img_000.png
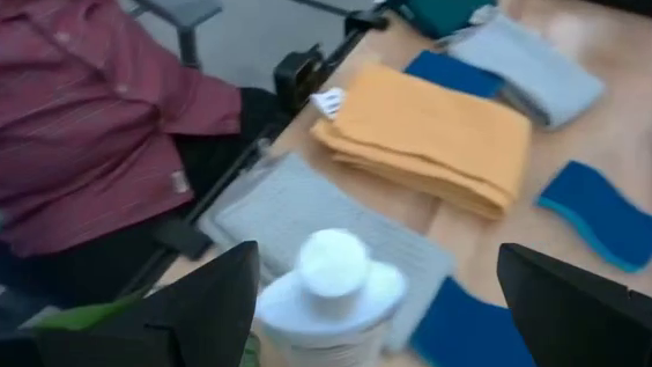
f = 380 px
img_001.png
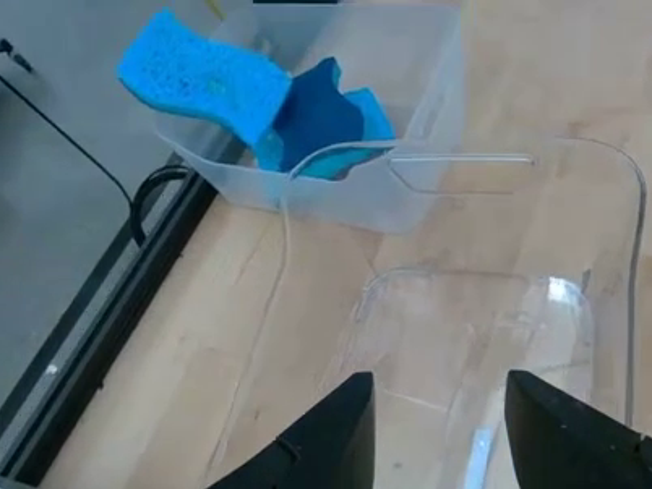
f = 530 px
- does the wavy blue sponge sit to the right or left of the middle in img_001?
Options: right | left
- left
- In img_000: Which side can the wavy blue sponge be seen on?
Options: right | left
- right
